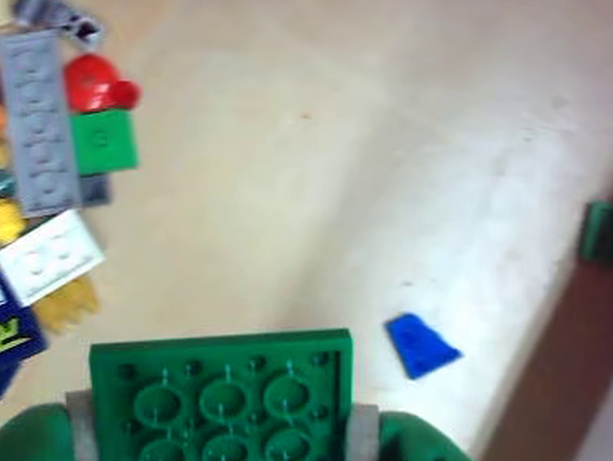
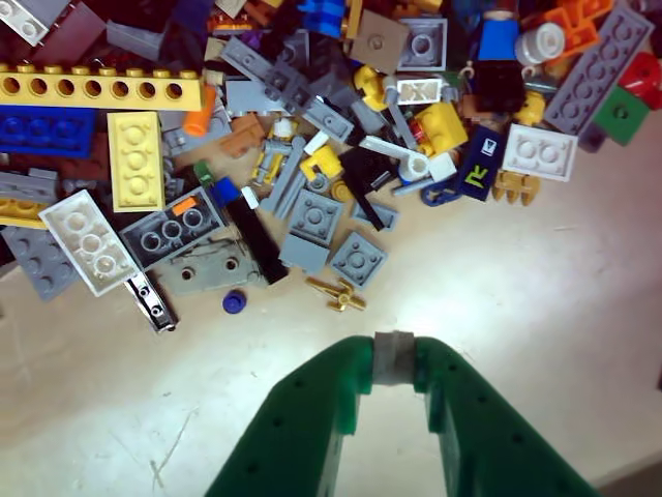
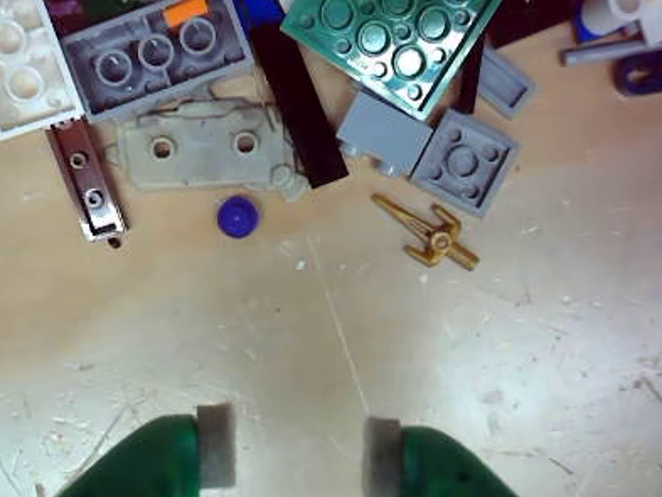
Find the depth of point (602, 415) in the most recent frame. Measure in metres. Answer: 0.127 m.
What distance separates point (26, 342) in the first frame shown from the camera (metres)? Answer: 0.163 m.
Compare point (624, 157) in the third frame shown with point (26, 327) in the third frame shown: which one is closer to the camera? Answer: Point (26, 327) in the third frame shown.
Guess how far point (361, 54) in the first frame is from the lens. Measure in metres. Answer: 0.188 m.
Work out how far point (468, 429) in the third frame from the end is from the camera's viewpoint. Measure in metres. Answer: 0.189 m.
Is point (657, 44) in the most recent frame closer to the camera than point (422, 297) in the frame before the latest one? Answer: Yep.
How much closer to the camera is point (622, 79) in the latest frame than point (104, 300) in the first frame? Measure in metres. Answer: 0.053 m.
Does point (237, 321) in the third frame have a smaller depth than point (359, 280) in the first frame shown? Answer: Yep.
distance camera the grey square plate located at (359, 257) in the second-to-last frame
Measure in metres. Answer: 0.140 m.
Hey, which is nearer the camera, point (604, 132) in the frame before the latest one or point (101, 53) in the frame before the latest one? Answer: Point (101, 53) in the frame before the latest one.
